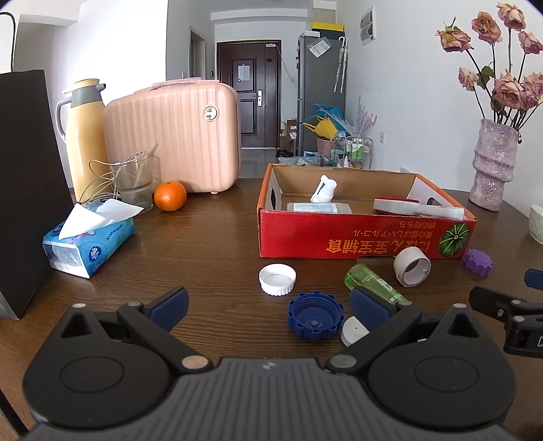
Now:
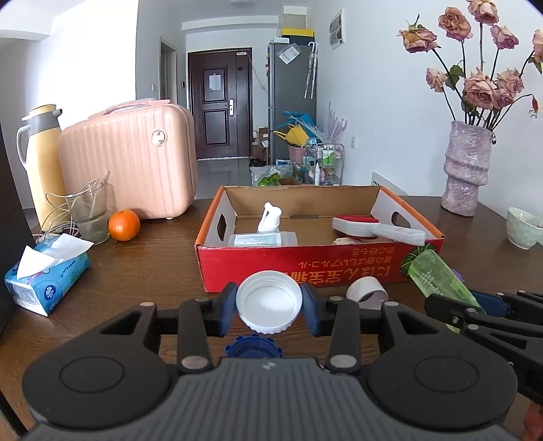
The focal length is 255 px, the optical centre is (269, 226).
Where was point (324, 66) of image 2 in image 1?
[354, 61]
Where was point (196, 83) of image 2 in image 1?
[225, 73]
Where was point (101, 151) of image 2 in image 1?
[150, 124]
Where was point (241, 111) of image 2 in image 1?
[269, 102]
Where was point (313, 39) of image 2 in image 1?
[343, 34]
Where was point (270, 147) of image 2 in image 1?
[298, 139]
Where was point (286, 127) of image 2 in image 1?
[315, 119]
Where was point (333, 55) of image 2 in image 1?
[363, 51]
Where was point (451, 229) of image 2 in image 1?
[479, 220]
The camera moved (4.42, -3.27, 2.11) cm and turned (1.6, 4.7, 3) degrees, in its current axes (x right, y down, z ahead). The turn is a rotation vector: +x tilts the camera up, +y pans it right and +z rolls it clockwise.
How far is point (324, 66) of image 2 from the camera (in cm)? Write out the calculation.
Match in image 1: (354, 61)
Lens distortion: too large to triangulate
Depth by eye ≈ 228.4 cm
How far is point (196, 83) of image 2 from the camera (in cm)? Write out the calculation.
Match in image 1: (225, 73)
Lens distortion: too large to triangulate
Depth by eye ≈ 399.2 cm
